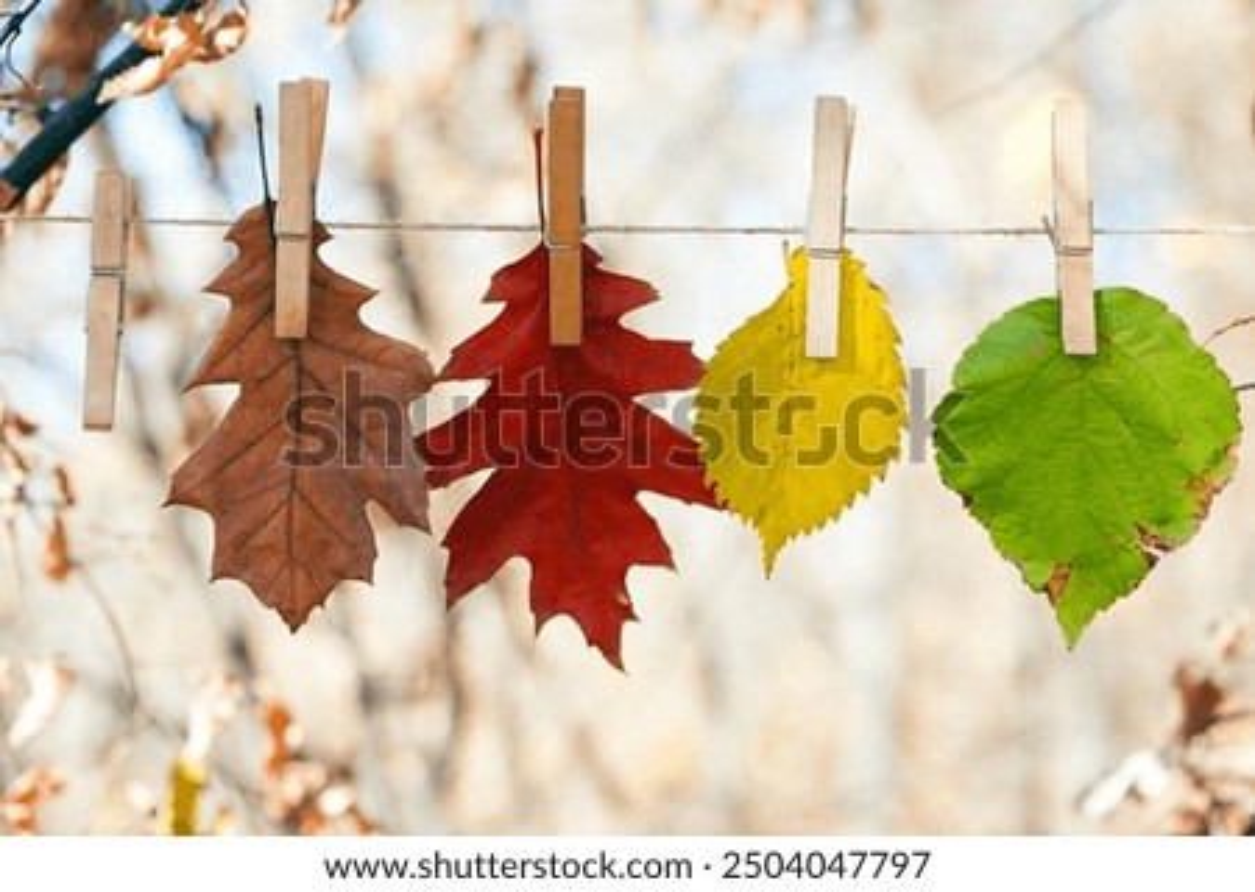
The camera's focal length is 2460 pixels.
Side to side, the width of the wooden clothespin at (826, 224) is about one centimetre.
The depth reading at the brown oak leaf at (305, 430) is sixty-eight centimetres.
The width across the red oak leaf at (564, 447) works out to eight centimetres.
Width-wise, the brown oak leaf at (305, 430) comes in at six centimetres.
